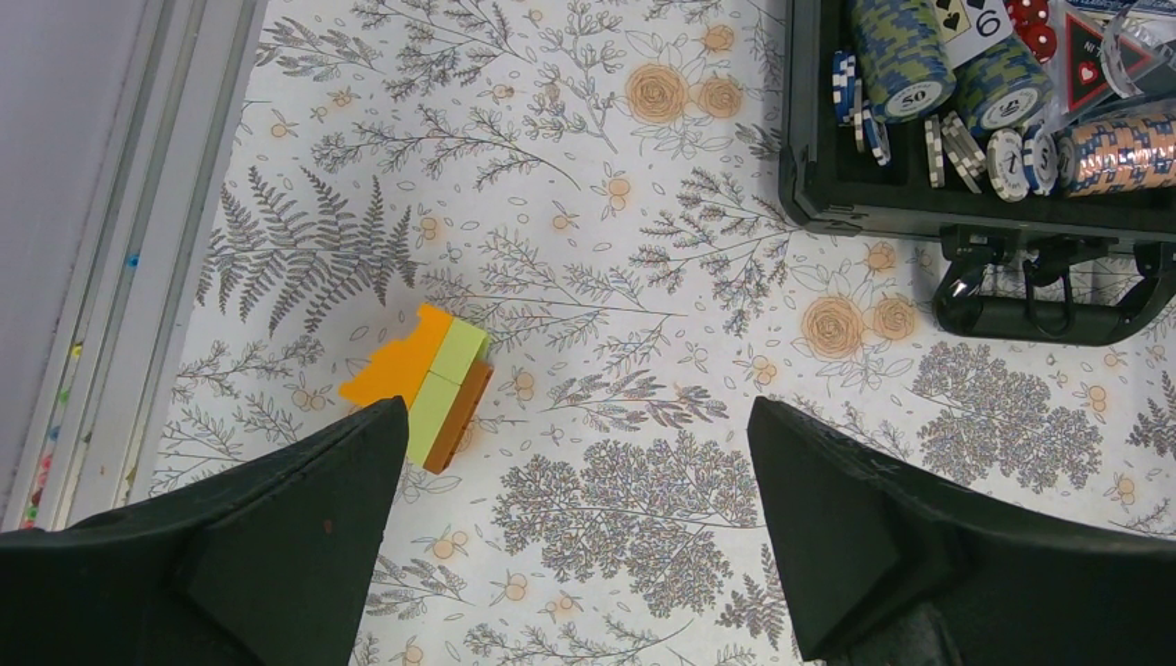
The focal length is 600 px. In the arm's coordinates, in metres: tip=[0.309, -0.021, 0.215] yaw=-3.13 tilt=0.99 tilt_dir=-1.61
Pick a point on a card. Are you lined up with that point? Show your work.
Card: at (961, 28)
Going straight down, the gripper lands at: (559, 412)
Gap right in the picture ≈ 0.204 m
Gap up in the picture ≈ 0.200 m
Picture right, in the arm's axes = (cos(yaw), sin(yaw)) = (cos(-3.13), sin(-3.13)) = (-1.000, -0.012)
Picture up, in the arm's axes = (-sin(yaw), cos(yaw)) = (0.012, -1.000)
Move = gap right * picture right + gap up * picture up = 0.204 * (-1.000, -0.012) + 0.200 * (0.012, -1.000) = (-0.202, -0.202) m
Target = tip + move = (0.309, -0.021) + (-0.202, -0.202) = (0.107, -0.223) m
Length of the move = sqrt((-0.202)^2 + (-0.202)^2) = 0.286 m
Lined up (within 0.02 m)? 0.286 >= 0.02, so no
